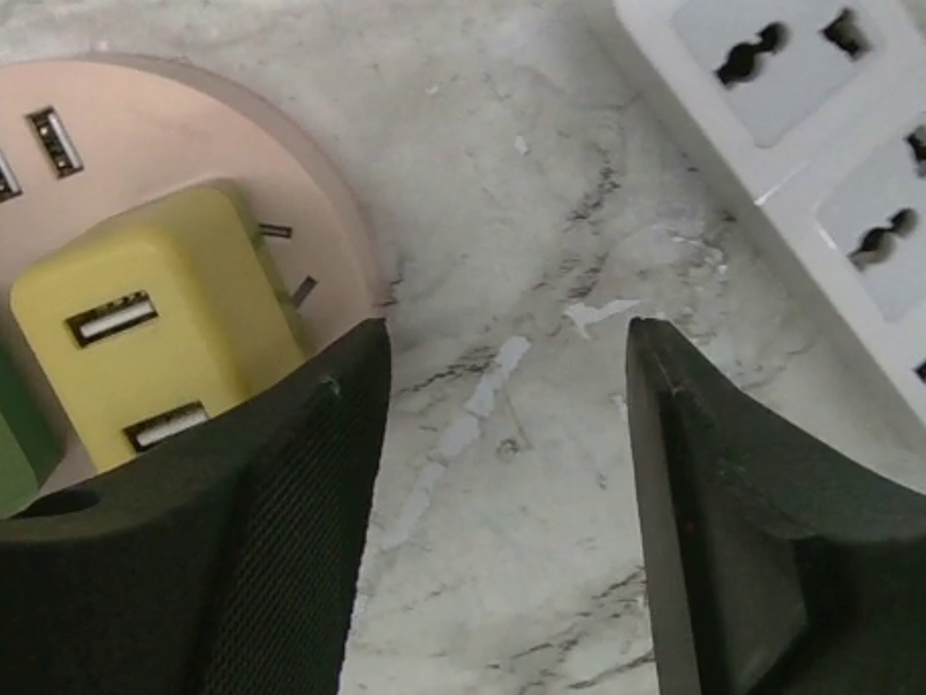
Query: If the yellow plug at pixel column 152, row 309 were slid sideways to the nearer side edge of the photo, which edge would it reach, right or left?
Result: Left
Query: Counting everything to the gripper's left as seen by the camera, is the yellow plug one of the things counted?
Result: Yes
